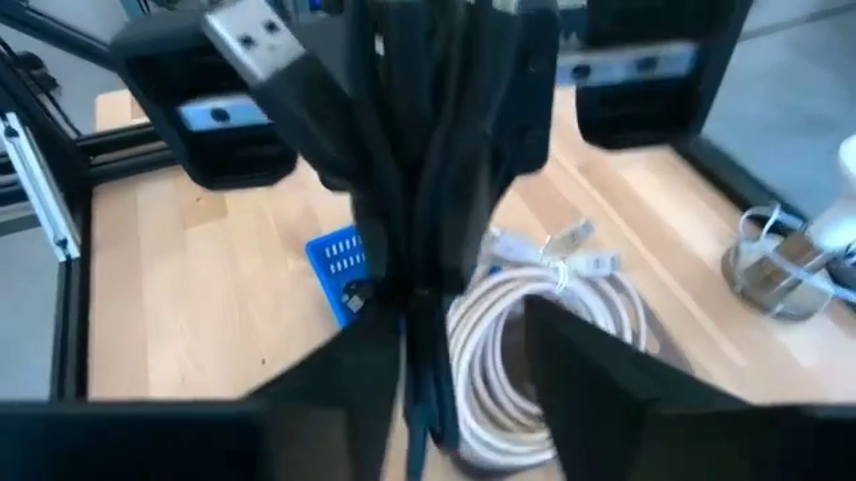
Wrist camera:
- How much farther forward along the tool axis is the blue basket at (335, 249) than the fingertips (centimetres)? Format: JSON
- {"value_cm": 29.5}
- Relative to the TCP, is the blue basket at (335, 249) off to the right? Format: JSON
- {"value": false}
